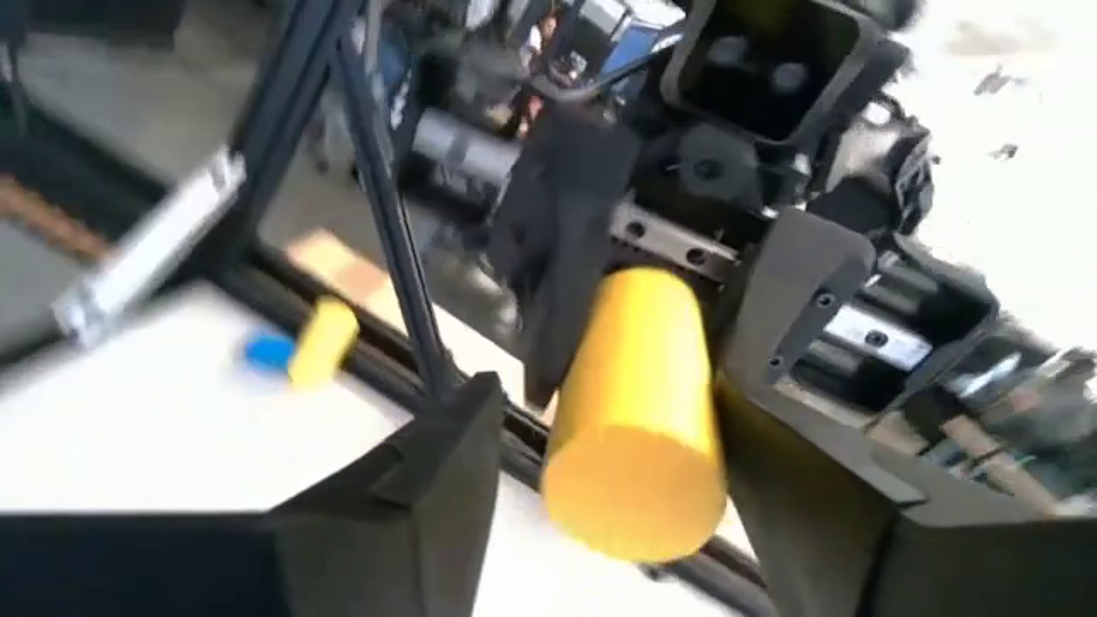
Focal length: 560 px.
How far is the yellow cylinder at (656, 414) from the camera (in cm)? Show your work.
True span: about 2.6 cm
Endpoints: (557, 414), (713, 414)
Span in pixels = 713 - 557 = 156 px
Distance from the camera = focal length * true span / span in pixels = 560 * 2.6 / 156 = 9.3 cm
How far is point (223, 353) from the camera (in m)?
0.401
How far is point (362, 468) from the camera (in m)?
0.067
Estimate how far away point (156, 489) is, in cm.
29.9
